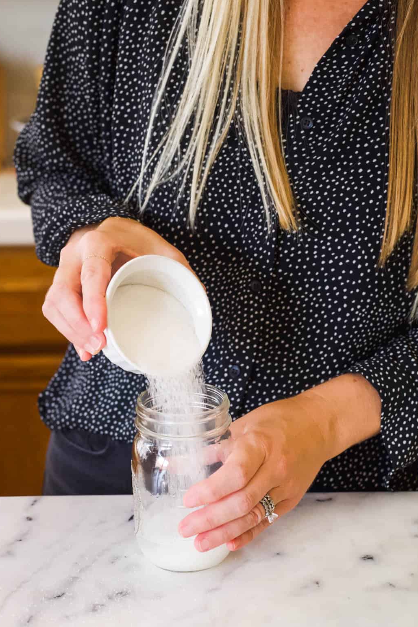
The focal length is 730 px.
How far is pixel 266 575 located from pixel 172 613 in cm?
9

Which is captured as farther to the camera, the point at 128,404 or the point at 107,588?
the point at 128,404

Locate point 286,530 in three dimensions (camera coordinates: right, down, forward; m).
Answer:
(0.07, 0.20, 0.67)

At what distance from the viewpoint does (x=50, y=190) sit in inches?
38.0

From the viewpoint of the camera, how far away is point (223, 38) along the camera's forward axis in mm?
830

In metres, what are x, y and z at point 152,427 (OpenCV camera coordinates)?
(-0.05, 0.10, 0.65)

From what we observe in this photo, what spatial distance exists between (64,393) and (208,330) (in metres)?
0.43

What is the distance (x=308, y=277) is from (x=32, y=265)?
88 centimetres

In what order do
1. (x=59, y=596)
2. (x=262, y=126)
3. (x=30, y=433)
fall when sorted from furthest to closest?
(x=30, y=433) > (x=262, y=126) > (x=59, y=596)

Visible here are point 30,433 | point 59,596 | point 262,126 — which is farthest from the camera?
point 30,433

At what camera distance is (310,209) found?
86cm

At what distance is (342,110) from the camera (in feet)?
2.79

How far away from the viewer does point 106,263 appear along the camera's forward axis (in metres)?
0.65

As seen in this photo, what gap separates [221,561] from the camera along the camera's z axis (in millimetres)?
624

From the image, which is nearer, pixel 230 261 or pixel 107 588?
pixel 107 588

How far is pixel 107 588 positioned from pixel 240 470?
0.47 ft

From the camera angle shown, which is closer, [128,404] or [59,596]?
[59,596]

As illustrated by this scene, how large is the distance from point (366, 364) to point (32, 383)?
1041mm

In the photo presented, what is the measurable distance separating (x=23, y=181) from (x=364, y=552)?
69 centimetres

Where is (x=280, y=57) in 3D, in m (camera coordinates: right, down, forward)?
(0.08, -0.30, 0.87)

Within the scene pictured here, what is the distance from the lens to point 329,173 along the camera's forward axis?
855mm

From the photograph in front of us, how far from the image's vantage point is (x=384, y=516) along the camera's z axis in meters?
0.69

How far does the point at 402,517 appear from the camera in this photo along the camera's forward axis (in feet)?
2.26
